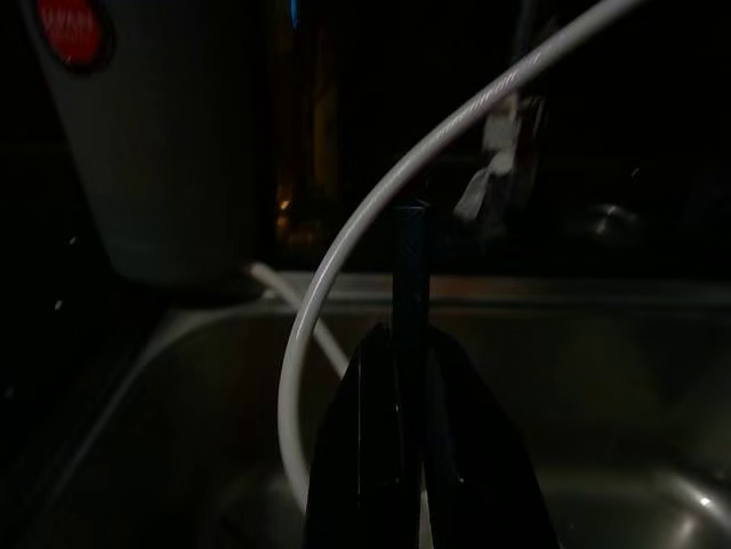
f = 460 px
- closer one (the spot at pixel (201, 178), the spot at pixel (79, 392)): The spot at pixel (79, 392)
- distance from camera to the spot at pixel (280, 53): 31 centimetres
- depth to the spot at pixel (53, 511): 21 centimetres
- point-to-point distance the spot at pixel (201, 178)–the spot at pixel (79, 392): 14 centimetres
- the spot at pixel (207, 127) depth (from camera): 28 centimetres
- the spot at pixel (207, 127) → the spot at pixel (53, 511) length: 21 centimetres
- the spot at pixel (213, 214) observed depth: 31 centimetres
